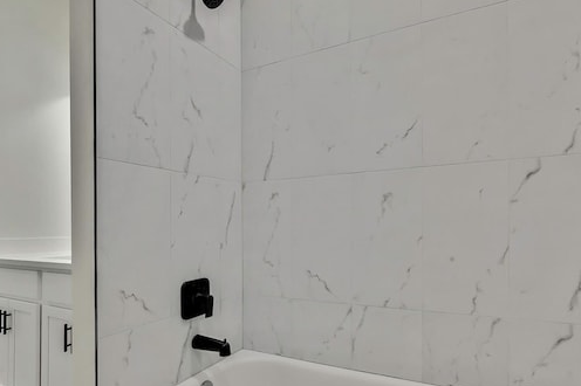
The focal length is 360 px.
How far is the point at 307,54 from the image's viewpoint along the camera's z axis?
5.17 ft

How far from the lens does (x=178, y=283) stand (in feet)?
4.30

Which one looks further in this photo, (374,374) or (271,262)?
(271,262)

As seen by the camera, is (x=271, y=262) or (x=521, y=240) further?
(x=271, y=262)

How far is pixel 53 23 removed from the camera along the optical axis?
2740 mm

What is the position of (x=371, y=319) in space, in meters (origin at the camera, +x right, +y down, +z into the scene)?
(0.31, 0.49, 1.38)

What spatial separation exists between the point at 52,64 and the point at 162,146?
2089 mm

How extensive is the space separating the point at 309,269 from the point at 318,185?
355mm

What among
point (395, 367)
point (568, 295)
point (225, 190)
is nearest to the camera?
point (568, 295)

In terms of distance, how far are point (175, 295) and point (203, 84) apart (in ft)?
2.70

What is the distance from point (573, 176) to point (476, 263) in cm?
39

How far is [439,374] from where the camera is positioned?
1.26 meters

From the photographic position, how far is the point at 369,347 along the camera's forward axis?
4.53 ft

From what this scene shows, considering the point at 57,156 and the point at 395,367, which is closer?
the point at 395,367

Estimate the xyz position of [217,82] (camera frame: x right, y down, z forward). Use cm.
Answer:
(-31, -46, 156)

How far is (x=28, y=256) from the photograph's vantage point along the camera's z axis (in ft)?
7.80

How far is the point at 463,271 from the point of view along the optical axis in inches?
48.8

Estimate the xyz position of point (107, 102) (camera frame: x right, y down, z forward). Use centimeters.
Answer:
(-54, -27, 108)

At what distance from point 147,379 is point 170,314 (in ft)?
0.70

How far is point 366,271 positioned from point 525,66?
88 cm

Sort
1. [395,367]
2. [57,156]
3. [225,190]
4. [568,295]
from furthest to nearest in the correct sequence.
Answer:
[57,156]
[225,190]
[395,367]
[568,295]

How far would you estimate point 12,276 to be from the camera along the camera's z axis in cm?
205

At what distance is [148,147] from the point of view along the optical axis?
3.99 ft
